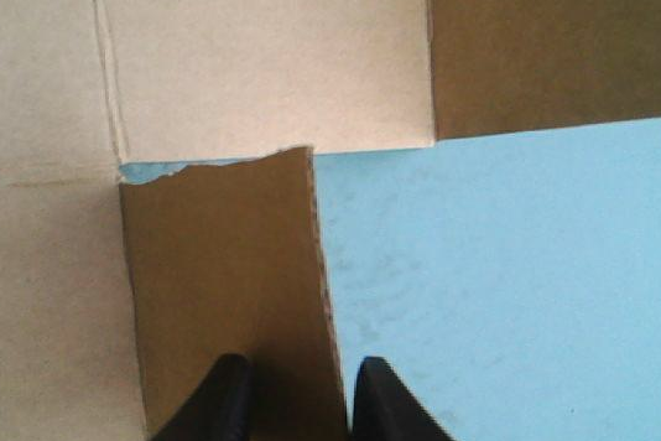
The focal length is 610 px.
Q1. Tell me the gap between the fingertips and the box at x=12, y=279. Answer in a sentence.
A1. It's 81 mm.

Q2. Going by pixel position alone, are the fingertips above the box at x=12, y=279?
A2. No.

